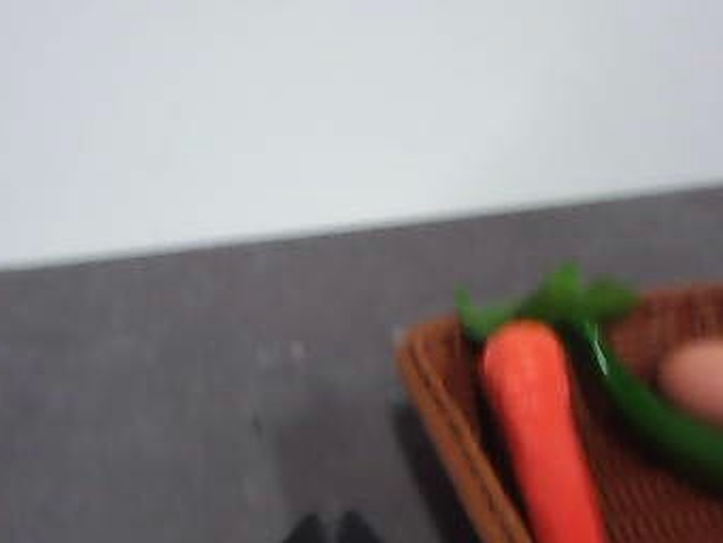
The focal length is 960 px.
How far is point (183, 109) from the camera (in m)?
0.706
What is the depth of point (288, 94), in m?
0.714
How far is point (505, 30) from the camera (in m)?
0.719
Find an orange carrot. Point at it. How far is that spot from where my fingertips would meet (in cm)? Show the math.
Where the fingertips would meet: at (340, 540), depth: about 12.3 cm
Orange carrot: at (526, 380), depth: about 40.5 cm
Ahead = object depth - fingertip depth = 40.5 - 12.3 = 28.2 cm
Right of the fingertips: about 8.0 cm
Down from the fingertips: about 0.1 cm
Distance = sqrt(ahead^2 + right^2 + down^2) = sqrt(28.2^2 + 8.0^2 + 0.1^2) = 29.3 cm
